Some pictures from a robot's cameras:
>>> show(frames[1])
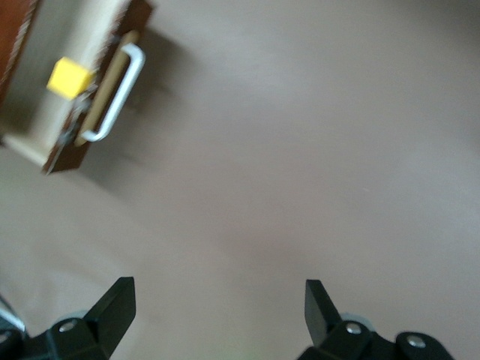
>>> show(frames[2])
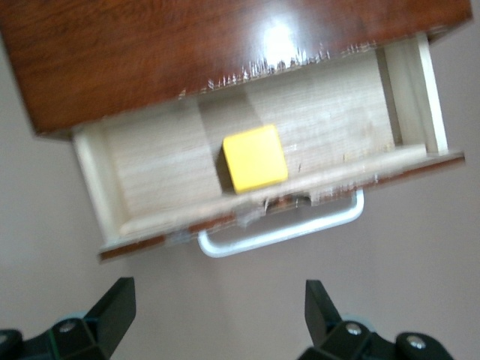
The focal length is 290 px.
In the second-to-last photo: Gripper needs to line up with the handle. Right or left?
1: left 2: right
1: left
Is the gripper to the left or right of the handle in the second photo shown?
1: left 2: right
1: left
